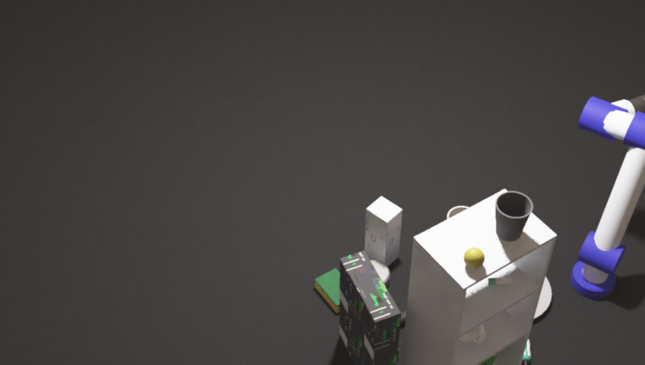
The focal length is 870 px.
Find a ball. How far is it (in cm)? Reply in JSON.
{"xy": [474, 258], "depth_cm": 161.4}
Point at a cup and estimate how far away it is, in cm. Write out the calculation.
Pixel: (514, 210)
Edges: (514, 192), (514, 240)
Size in pixels = 240 - 192 = 48 px
Physical size ≈ 9.4 cm
Depth = focal length · physical size / size in pixels = 870 · 9.4 / 48 = 170.4 cm
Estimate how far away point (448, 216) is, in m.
2.24
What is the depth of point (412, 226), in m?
2.37
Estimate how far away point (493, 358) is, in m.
1.99
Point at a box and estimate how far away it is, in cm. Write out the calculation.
Pixel: (382, 231)
Edges: (365, 230), (400, 232)
Size in pixels = √((400 - 365)² + (232 - 230)²) = 35 px
Physical size ≈ 8.9 cm
Depth = focal length · physical size / size in pixels = 870 · 8.9 / 35 = 221.2 cm
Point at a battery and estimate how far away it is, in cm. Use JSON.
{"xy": [499, 280], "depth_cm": 180.6}
